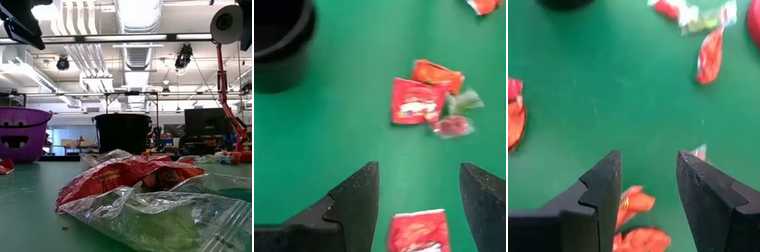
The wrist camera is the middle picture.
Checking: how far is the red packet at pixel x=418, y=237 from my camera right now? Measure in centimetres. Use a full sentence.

The z-distance from the camera to the red packet at pixel x=418, y=237 is 31.0 cm.

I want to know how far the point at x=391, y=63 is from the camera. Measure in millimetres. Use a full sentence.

From the viewpoint of this photo, the point at x=391, y=63 is 380 mm away.

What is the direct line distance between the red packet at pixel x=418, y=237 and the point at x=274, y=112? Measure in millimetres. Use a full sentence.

The distance separating the red packet at pixel x=418, y=237 and the point at x=274, y=112 is roughly 246 mm.

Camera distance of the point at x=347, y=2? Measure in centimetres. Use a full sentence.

The distance between the lens and the point at x=347, y=2 is 40.1 cm.

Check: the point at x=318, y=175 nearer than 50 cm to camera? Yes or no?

yes

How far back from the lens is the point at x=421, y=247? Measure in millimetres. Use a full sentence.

The distance from the camera to the point at x=421, y=247 is 306 mm.

